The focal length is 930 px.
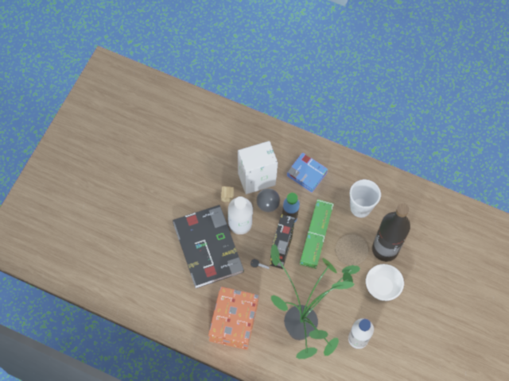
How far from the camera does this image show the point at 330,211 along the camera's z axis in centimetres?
258.6

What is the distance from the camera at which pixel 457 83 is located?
3774mm

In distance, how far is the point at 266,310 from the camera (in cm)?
251.0

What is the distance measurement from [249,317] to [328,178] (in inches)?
19.23

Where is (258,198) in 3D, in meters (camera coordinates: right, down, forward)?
(0.010, 0.023, 2.582)

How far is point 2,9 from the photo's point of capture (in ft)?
12.728

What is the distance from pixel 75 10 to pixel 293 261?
1832 mm

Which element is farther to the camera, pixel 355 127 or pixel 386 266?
pixel 355 127

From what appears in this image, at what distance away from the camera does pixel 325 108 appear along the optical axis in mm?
3722

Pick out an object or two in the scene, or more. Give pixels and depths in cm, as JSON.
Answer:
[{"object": "cup", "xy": [363, 198], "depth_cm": 262.9}]

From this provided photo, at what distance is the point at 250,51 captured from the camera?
3819mm

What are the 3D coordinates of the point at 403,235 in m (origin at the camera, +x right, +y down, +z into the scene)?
(0.383, 0.115, 2.393)

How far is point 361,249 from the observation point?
2577mm

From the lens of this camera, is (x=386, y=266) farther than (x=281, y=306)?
Yes

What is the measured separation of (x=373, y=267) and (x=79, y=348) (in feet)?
4.264

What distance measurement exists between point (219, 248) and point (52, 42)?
5.420ft

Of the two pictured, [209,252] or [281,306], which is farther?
[209,252]

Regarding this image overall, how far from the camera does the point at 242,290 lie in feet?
8.302
